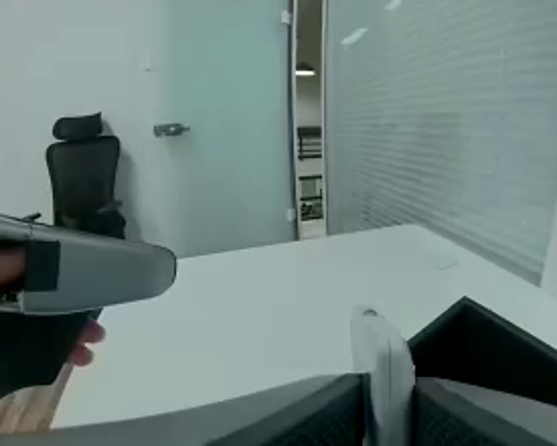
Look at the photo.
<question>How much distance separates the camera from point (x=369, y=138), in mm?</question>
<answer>888mm</answer>
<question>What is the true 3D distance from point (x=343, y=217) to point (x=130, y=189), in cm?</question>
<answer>161.8cm</answer>
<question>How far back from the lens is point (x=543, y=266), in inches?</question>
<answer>13.2in</answer>
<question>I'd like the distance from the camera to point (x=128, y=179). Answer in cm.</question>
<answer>216.0cm</answer>
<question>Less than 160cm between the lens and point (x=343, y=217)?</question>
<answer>Yes</answer>
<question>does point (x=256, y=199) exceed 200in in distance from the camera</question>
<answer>No</answer>
